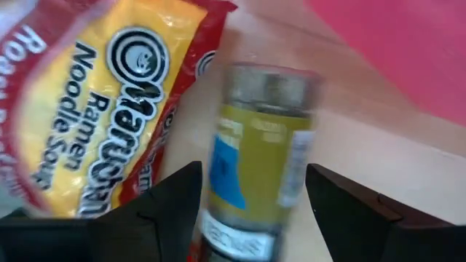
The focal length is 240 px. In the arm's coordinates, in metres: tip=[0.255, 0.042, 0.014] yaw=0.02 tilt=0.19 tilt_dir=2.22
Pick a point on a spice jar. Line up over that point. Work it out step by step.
Spice jar: pixel (260, 157)
Spot straight below the gripper: (255, 172)
Error right in the picture ≈ 0.002 m
Error up in the picture ≈ 0.011 m
Picture right, in the arm's axes = (cos(yaw), sin(yaw)) = (cos(0.02), sin(0.02)) = (1.000, 0.020)
Picture up, in the arm's axes = (-sin(yaw), cos(yaw)) = (-0.020, 1.000)
Move = error right × picture right + error up × picture up = 0.002 × (1.000, 0.020) + 0.011 × (-0.020, 1.000) = (0.002, 0.011) m
New position = tip + move = (0.255, 0.042) + (0.002, 0.011) = (0.257, 0.053) m
Distance to move = √(0.002² + 0.011²) = 0.011 m
Lined up to begin with (within 0.02 m)? 0.011 < 0.02, so yes
